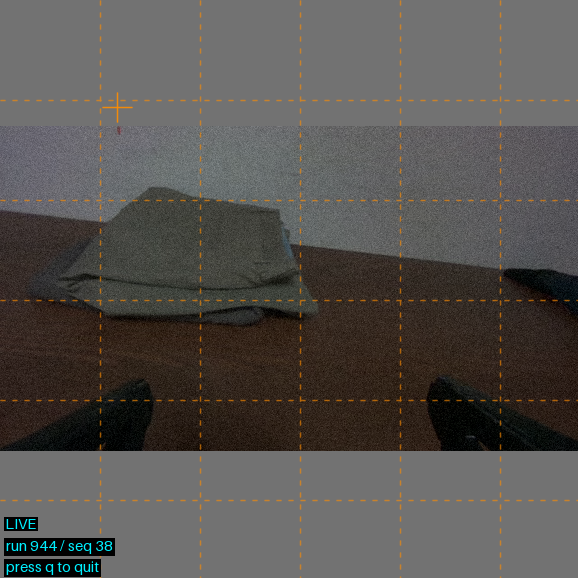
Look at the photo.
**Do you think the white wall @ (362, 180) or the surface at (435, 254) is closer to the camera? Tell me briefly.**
The white wall @ (362, 180) is the nearer one.

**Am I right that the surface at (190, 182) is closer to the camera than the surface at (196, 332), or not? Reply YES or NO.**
NO

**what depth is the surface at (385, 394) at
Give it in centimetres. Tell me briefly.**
32.4 cm, roughly.

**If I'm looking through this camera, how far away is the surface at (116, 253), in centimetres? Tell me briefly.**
The surface at (116, 253) sits about 36.2 cm away.

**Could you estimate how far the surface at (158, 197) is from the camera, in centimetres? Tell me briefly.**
About 48.7 cm.

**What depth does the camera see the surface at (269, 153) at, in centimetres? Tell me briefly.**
Approximately 51.7 cm.

